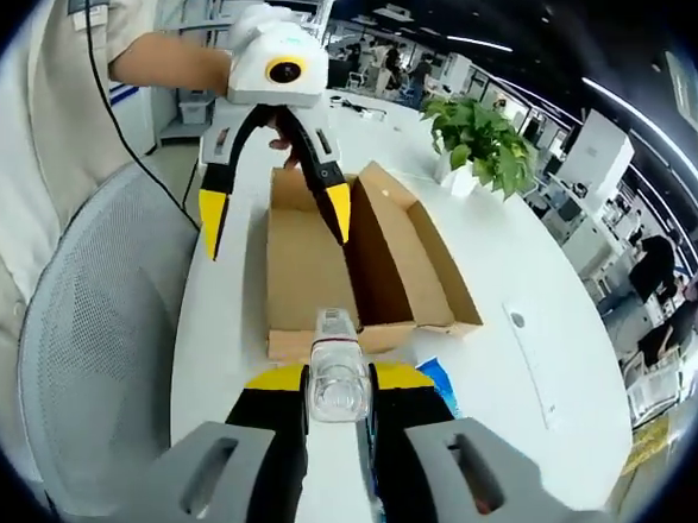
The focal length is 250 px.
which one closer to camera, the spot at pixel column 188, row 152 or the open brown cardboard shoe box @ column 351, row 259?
the open brown cardboard shoe box @ column 351, row 259
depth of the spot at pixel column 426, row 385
8.3 cm
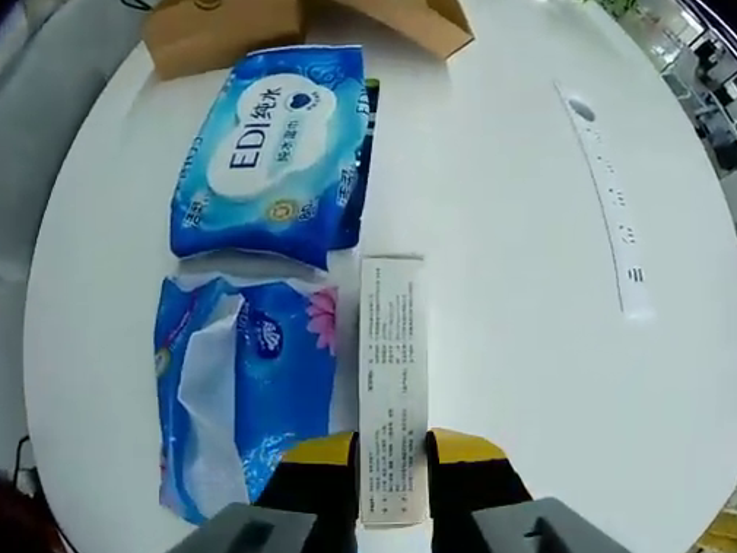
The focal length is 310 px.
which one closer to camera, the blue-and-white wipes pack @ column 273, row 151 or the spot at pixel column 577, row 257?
the blue-and-white wipes pack @ column 273, row 151
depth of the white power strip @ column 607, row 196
23.3 cm
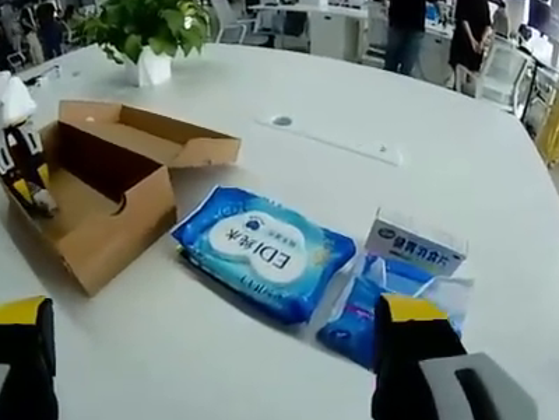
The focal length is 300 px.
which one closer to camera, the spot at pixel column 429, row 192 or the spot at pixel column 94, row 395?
the spot at pixel column 94, row 395
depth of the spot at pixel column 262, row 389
22.9 cm
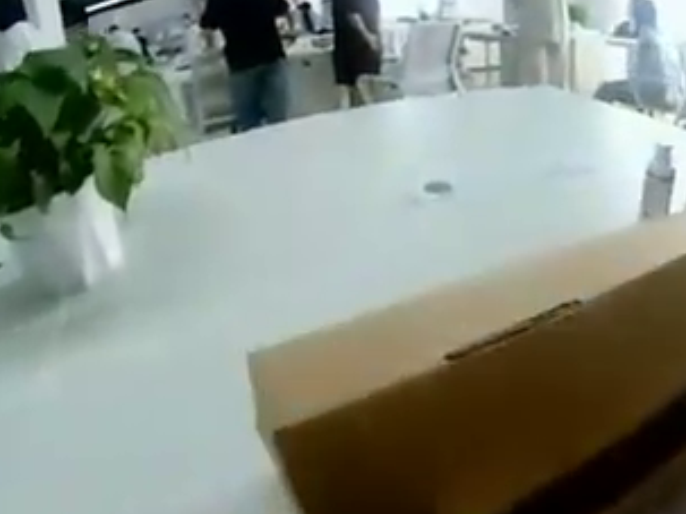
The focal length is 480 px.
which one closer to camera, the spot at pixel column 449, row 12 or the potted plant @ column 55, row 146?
the potted plant @ column 55, row 146
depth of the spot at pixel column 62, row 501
26.4 cm
